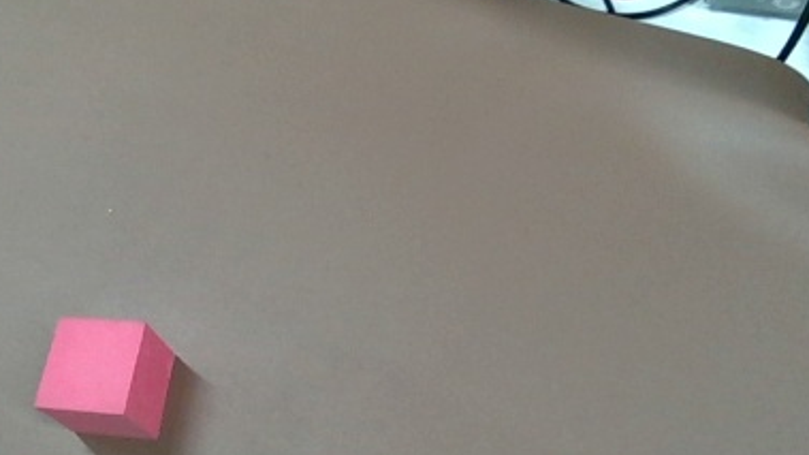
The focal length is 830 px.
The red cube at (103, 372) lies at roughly 0.50 m from the camera.
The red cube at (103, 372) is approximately 0.08 m in width.
